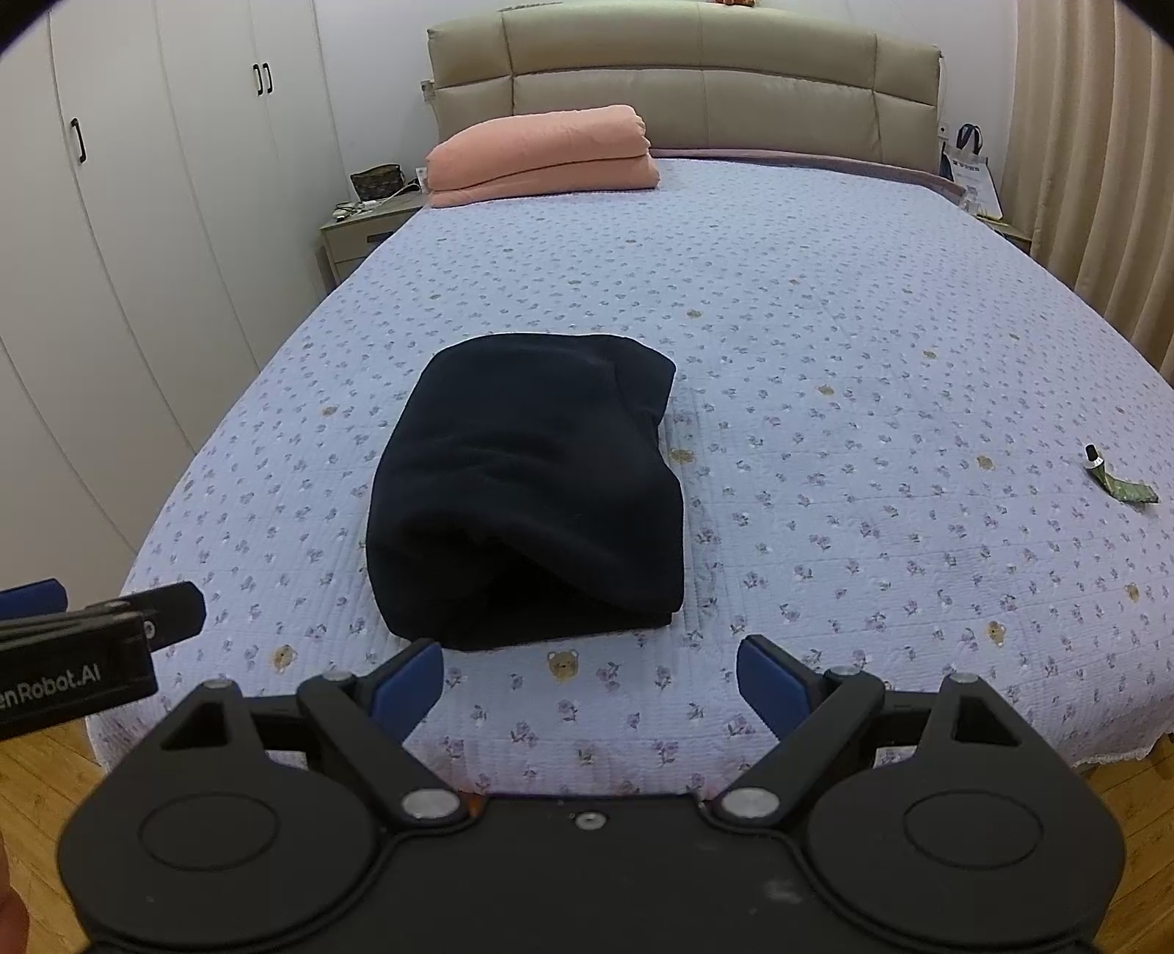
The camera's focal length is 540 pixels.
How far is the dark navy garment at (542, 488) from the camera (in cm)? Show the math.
Physical span ≈ 22.9 cm
Edges: (370, 499), (678, 480)
Span in pixels = √((678 − 370)² + (499 − 480)²) = 309 px
Depth = focal length × physical span ÷ span in pixels = 540 × 22.9 ÷ 309 = 40.0 cm
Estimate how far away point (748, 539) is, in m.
0.429
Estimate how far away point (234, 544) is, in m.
0.453
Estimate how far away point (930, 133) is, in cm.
141.7
